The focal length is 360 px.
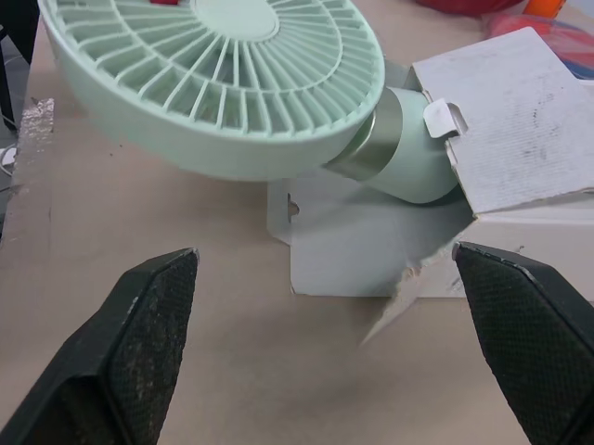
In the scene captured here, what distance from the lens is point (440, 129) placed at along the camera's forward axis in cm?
21.5

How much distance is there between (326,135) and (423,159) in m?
0.116

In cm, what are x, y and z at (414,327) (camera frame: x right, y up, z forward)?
(7.2, -6.5, 22.7)

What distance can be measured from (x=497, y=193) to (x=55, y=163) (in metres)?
0.315

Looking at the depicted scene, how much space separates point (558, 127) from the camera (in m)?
0.198

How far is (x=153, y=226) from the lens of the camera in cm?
25.9

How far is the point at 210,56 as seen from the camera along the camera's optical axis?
0.137 meters

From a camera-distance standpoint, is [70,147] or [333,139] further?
[70,147]

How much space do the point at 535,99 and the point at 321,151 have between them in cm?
15.3

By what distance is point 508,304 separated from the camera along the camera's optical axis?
76 millimetres

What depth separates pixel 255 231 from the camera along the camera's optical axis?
264 millimetres

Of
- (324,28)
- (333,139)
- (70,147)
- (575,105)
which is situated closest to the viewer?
(333,139)

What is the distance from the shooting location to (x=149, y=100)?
11.4cm

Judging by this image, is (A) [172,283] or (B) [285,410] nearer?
(A) [172,283]

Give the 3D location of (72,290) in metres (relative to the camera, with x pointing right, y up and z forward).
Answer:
(-0.141, -0.042, 0.226)

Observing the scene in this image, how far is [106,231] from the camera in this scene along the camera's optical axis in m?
0.254

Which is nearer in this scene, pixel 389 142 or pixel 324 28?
pixel 324 28

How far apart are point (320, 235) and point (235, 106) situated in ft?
0.493

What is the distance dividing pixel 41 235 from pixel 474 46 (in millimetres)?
330

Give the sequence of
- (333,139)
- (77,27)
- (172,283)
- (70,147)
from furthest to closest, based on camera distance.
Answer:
(70,147)
(333,139)
(77,27)
(172,283)

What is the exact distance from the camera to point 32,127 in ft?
1.023

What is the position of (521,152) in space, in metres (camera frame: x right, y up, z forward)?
(0.119, 0.038, 0.194)

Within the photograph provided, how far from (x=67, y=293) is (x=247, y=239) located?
0.117m
